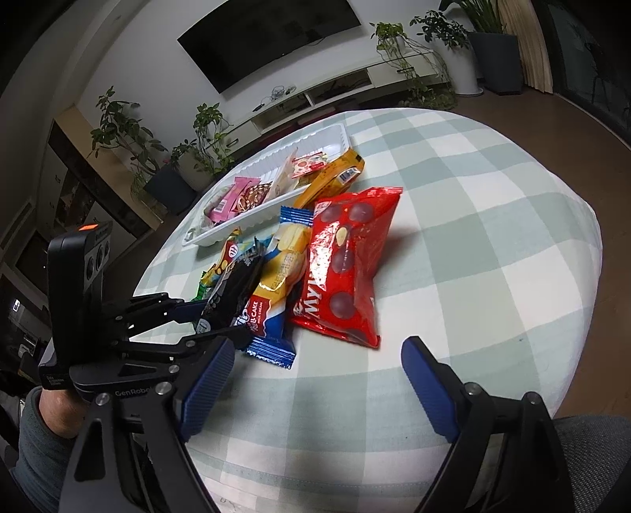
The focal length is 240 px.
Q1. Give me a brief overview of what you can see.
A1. A table with a pale green and white checked cloth holds several colourful snack packets, some of them in or against a white tray. Dark gripper jaws with blue pads reach in from the bottom of the view, and a person's hand is visible at the left. Behind the table are potted plants, a low white cabinet and a dark screen on the wall.

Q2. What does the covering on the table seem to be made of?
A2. It seems to be made of woven fabric.

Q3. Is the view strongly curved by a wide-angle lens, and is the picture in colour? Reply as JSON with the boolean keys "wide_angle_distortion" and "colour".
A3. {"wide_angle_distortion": true, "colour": true}

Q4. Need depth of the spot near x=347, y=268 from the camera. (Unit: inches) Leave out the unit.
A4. 6.0

